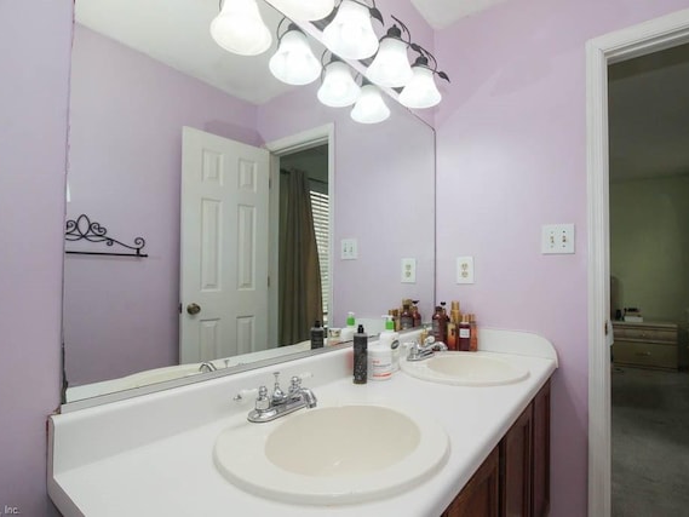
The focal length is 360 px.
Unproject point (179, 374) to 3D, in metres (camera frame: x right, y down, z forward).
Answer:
(-0.38, 0.27, 0.88)

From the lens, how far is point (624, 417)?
2793 mm

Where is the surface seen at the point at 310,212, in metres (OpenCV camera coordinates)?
(-0.12, -0.16, 1.28)

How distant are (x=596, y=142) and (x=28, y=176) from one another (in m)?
1.66

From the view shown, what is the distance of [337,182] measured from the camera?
139 centimetres

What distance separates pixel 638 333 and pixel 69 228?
17.7ft

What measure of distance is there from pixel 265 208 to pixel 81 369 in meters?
0.60

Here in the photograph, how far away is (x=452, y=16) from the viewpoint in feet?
5.56

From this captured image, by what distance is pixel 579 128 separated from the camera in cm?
137

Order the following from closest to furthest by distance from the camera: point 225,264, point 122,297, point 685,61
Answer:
point 122,297, point 225,264, point 685,61

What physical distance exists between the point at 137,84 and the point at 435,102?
3.71 feet

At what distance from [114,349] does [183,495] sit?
376 millimetres

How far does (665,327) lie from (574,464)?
3.90 m

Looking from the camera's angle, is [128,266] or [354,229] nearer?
[128,266]

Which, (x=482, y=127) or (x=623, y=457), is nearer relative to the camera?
(x=482, y=127)

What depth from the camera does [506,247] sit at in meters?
1.53

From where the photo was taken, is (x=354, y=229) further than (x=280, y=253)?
Yes

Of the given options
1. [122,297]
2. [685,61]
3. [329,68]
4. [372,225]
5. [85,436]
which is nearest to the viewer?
[85,436]

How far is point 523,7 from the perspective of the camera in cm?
153

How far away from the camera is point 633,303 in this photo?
14.7 ft

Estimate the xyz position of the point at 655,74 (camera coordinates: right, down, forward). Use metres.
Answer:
(2.00, -1.18, 2.25)

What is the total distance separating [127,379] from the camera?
31.2 inches

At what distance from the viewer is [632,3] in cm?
128
